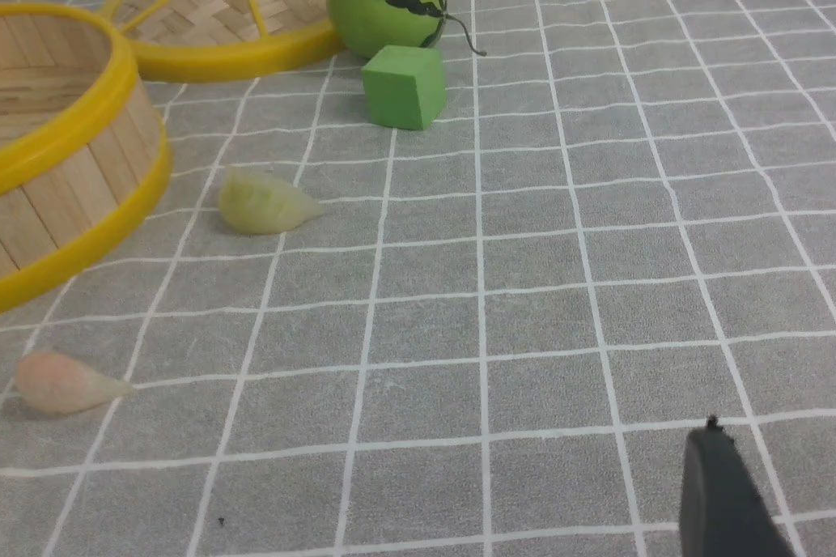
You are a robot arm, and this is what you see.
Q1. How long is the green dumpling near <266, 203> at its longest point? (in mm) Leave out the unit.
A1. 49

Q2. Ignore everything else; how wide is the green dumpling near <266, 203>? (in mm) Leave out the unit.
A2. 28

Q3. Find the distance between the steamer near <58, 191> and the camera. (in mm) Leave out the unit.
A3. 332

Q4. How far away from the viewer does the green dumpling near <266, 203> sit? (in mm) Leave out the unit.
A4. 354

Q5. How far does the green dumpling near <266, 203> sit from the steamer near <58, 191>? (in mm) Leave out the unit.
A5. 89

